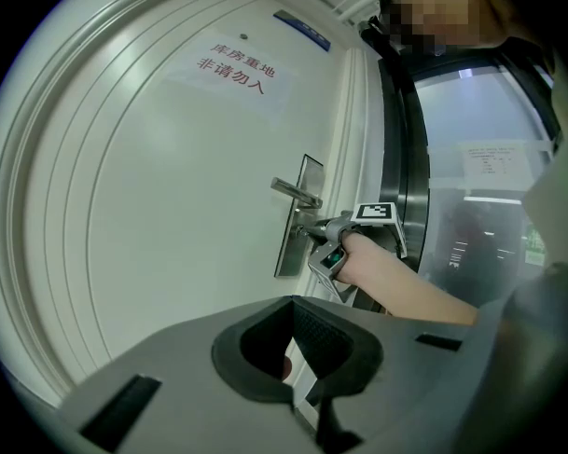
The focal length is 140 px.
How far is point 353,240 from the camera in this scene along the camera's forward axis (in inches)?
7.69

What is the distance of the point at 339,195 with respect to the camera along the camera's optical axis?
1.291 ft

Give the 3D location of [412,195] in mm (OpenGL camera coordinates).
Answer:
(602, 153, -512)

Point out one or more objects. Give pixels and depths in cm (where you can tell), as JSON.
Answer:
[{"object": "paper sign", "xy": [233, 69]}, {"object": "white door", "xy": [173, 226], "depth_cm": 23.3}]

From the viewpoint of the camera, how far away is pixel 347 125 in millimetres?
399

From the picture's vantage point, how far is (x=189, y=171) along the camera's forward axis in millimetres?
237

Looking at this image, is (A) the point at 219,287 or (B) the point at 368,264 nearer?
(B) the point at 368,264

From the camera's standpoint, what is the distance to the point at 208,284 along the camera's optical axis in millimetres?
272

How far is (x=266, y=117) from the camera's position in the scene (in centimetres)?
29.7

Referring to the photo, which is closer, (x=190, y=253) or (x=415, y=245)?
(x=190, y=253)

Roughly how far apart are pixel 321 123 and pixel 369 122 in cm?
28.5

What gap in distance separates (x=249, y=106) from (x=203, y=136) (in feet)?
0.442

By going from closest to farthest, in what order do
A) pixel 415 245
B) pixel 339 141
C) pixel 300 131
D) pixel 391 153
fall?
1. pixel 300 131
2. pixel 339 141
3. pixel 415 245
4. pixel 391 153

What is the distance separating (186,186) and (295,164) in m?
0.259

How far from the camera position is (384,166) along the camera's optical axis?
0.549m

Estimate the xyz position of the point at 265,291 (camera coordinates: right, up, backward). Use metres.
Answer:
(-0.048, -0.164, -0.338)

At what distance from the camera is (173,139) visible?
0.212m

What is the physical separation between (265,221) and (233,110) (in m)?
0.270
